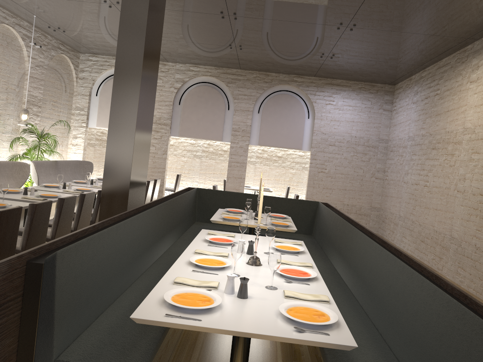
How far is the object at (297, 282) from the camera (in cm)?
289.6
